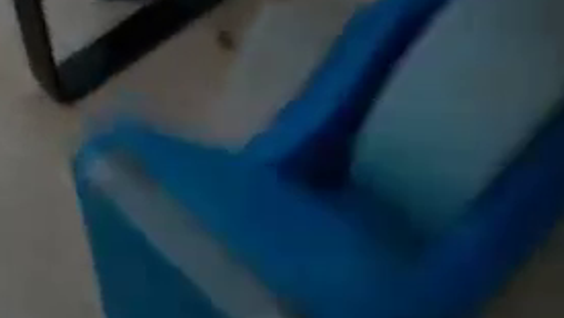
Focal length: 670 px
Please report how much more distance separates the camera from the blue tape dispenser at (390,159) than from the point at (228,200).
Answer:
2.1 centimetres
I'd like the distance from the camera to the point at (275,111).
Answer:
16.7 centimetres
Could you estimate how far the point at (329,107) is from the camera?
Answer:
10.5 centimetres
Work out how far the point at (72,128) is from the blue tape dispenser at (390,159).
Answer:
8.8 centimetres
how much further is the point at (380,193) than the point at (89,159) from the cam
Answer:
2.7 centimetres
